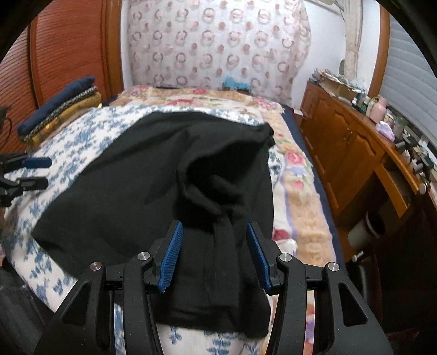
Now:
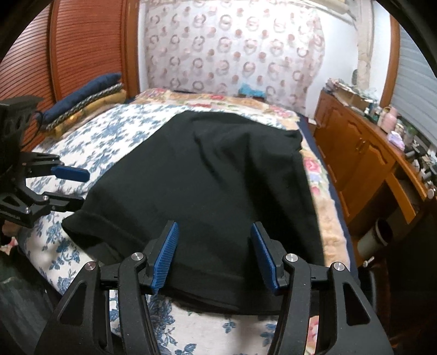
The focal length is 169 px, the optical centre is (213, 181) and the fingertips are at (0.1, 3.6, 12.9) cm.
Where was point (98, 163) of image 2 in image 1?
[68, 174]
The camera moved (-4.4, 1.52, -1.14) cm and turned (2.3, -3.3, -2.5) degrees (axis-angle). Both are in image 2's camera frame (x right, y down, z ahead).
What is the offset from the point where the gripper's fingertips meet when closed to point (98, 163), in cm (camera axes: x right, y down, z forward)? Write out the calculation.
In image 1: (68, 174)
Lens distortion: too large to triangulate
Estimated depth ≈ 23.3 cm
Right of the camera ≈ -19.2 cm
Down from the camera ≈ -2.9 cm
Offset = (right, down, depth) − fingertips = (-19.2, -2.9, 23.3) − (0.1, 3.6, 12.9) = (-19.3, -6.5, 10.4) cm
Between the fingers? no
